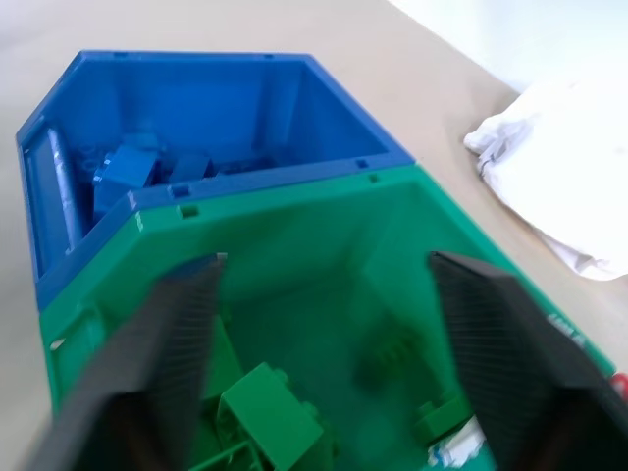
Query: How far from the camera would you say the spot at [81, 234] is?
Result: Roughly 6.2 in.
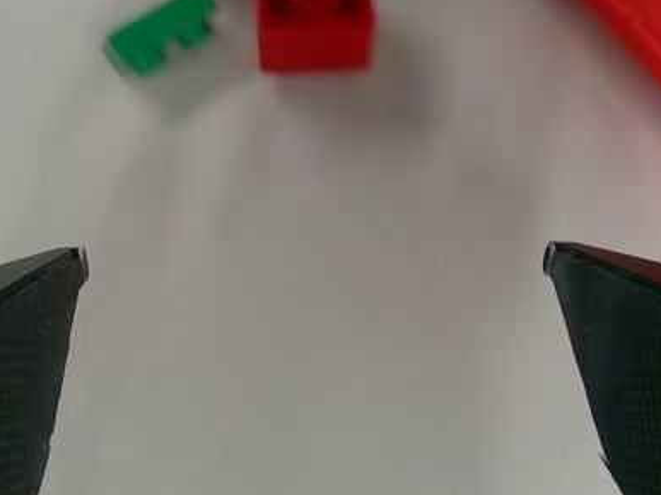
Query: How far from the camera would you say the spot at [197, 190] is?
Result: Roughly 7.4 in.
